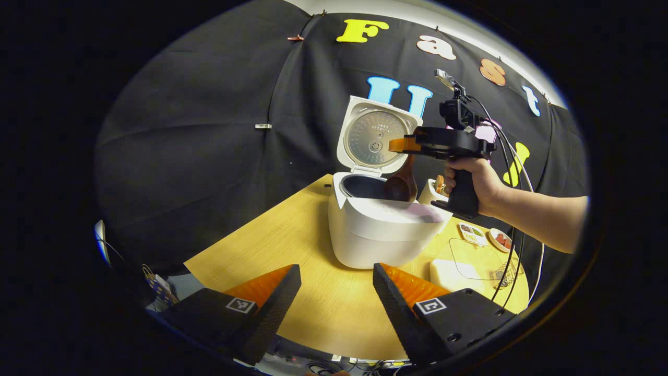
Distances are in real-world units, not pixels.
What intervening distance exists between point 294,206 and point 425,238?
1.366ft

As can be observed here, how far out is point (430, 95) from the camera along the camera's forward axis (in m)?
0.602

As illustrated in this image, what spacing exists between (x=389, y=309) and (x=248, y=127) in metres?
0.906

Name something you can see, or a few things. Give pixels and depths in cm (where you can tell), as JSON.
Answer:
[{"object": "wooden spoon", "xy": [401, 185]}, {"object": "pale block", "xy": [449, 274], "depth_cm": 32.2}, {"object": "clear tray", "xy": [482, 258]}, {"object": "pale wooden table", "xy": [313, 292], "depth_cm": 26.8}, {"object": "white rice cooker", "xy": [381, 235], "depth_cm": 27.4}]

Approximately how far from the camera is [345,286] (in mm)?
296

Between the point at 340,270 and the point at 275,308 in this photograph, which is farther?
the point at 340,270

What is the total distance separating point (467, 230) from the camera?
1.866ft

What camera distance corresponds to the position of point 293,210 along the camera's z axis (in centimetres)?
52.8

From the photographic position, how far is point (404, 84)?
62.4 centimetres

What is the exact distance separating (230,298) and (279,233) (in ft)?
1.181

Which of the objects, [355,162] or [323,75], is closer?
[355,162]

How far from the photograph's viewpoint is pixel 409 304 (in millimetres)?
72

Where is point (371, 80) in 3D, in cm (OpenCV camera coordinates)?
(19.1, -65.0, 66.3)

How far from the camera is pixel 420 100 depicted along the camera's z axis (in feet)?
2.079

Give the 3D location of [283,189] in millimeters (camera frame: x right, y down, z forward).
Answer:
(-307, -15, 972)

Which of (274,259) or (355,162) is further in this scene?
(355,162)

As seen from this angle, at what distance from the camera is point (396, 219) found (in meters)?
0.263

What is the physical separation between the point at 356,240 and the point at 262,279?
0.206m
